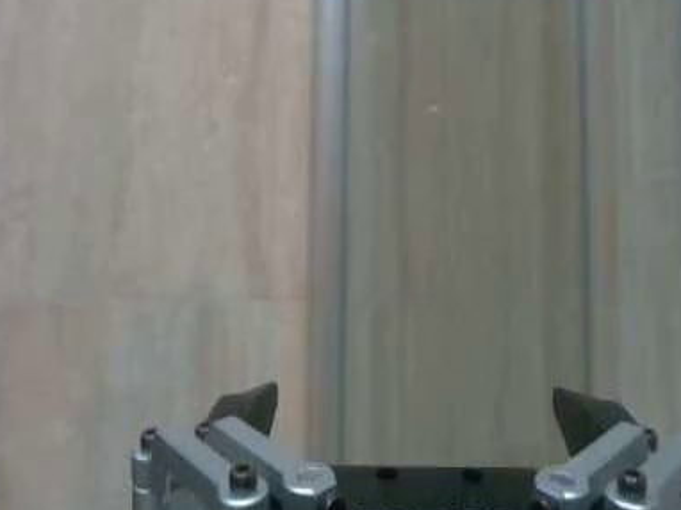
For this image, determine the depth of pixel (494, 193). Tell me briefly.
Measured from the camera, pixel (494, 193) is 852 mm away.
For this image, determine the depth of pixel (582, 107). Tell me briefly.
Measured from the camera, pixel (582, 107) is 1124 mm away.
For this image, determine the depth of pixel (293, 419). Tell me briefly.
Measured from the camera, pixel (293, 419) is 714 mm away.
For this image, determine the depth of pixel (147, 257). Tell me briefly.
Measured from the camera, pixel (147, 257) is 626 mm away.
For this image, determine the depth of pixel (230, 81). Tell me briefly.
Measured from the camera, pixel (230, 81) is 682 mm away.
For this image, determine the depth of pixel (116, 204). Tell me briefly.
Measured from the camera, pixel (116, 204) is 609 mm away.
